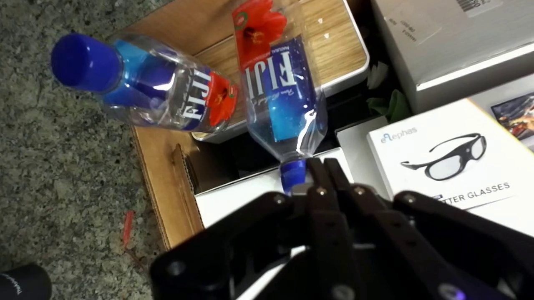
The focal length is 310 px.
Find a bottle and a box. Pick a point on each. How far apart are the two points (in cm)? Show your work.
Bottle: at (160, 91), depth ≈ 20.8 cm
Box: at (449, 155), depth ≈ 23.2 cm
Gap across the image ≈ 21.5 cm
Depth gap = 23.2 − 20.8 = 2.4 cm
Straight-line distance = √(gap across the image² + depth gap²) = √(21.5² + 2.4²) = 21.6 cm
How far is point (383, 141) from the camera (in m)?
0.249
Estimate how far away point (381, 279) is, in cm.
8.4
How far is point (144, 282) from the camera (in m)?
0.078
